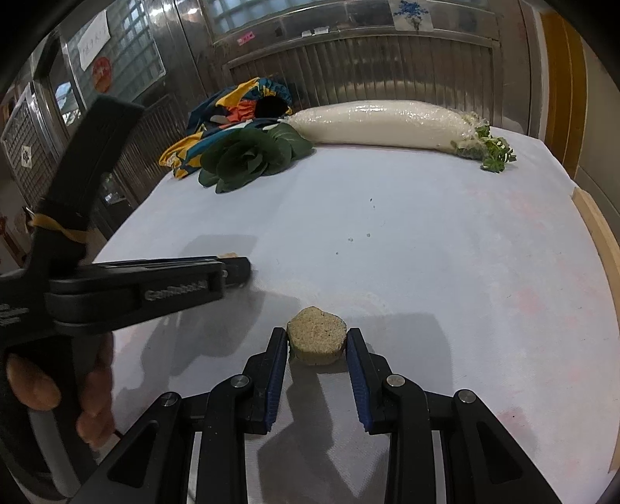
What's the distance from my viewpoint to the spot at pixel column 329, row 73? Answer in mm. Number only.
384
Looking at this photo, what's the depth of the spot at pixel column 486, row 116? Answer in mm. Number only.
328
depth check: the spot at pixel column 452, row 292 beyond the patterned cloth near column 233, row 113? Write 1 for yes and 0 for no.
0
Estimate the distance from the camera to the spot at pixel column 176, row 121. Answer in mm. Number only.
560
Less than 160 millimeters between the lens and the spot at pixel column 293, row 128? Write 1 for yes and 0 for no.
0
